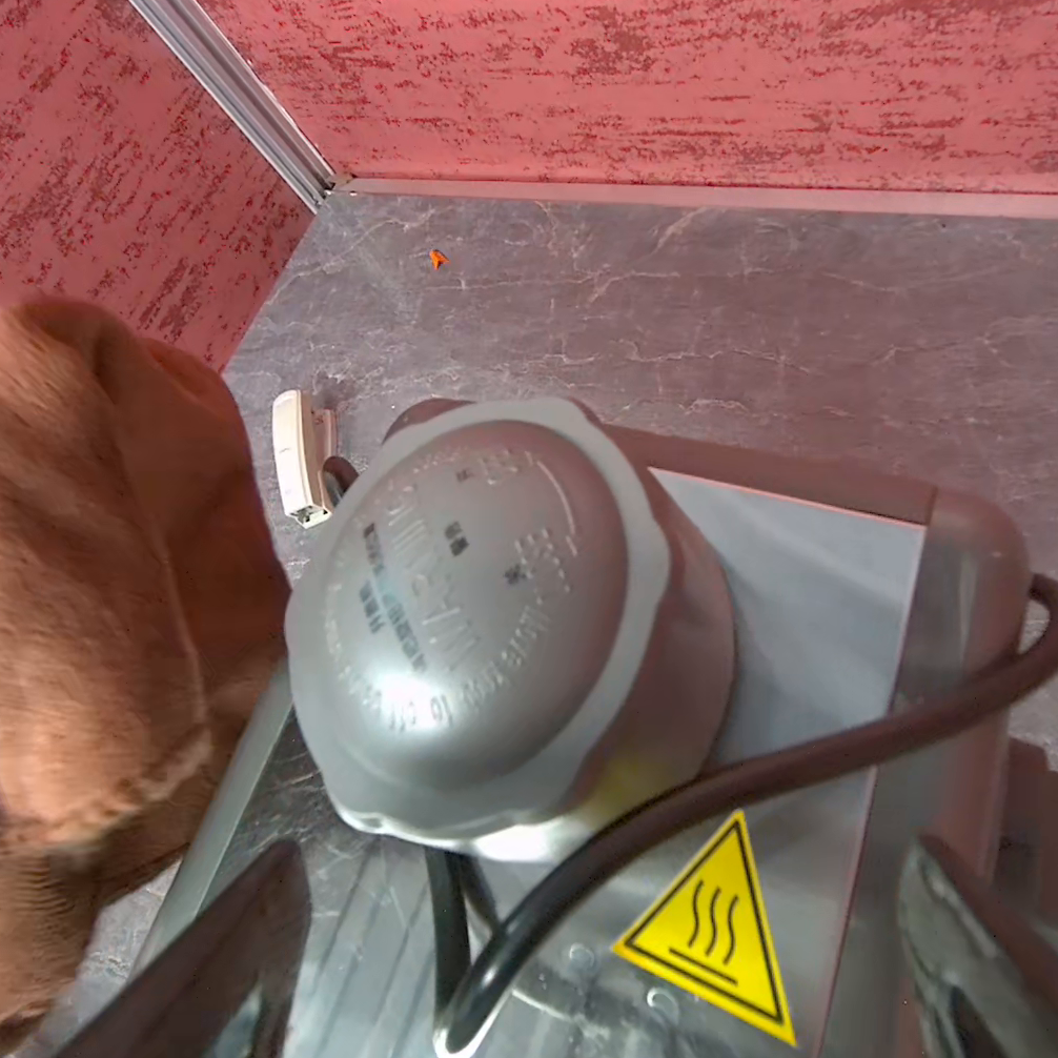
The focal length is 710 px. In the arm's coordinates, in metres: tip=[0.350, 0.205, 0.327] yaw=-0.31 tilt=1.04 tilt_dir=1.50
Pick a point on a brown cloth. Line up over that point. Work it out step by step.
Brown cloth: at (68, 521)
Where the gripper would land: (605, 889)
Offset right in the picture ≈ -0.096 m
Offset up in the picture ≈ 0.056 m
Picture right, in the arm's axes = (cos(yaw), sin(yaw)) = (cos(-0.31), sin(-0.31)) = (0.952, -0.305)
Picture up, in the arm's axes = (-sin(yaw), cos(yaw)) = (0.305, 0.952)
Move = offset right × picture right + offset up × picture up = -0.096 × (0.952, -0.305) + 0.056 × (0.305, 0.952) = (-0.074, 0.083) m
Target = tip + move = (0.350, 0.205) + (-0.074, 0.083) = (0.276, 0.288) m
Length of the move = √((-0.074)² + 0.083²) = 0.111 m
Lined up to begin with (within 0.02 m)? 0.111 ≥ 0.02, so no
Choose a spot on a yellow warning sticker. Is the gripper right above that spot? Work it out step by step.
Yellow warning sticker: at (699, 937)
Where the gripper would land: (605, 889)
Offset right in the picture ≈ 0.003 m
Offset up in the picture ≈ -0.005 m
Picture right, in the arm's axes = (cos(yaw), sin(yaw)) = (cos(-0.31), sin(-0.31)) = (0.952, -0.305)
Picture up, in the arm's axes = (-sin(yaw), cos(yaw)) = (0.305, 0.952)
Move = offset right × picture right + offset up × picture up = 0.003 × (0.952, -0.305) + (-0.005) × (0.305, 0.952) = (0.001, -0.006) m
Target = tip + move = (0.350, 0.205) + (0.001, -0.006) = (0.351, 0.199) m
Length of the move = √(0.001² + (-0.006)²) = 0.006 m
Lined up (within 0.02 m)? 0.006 < 0.02, so yes
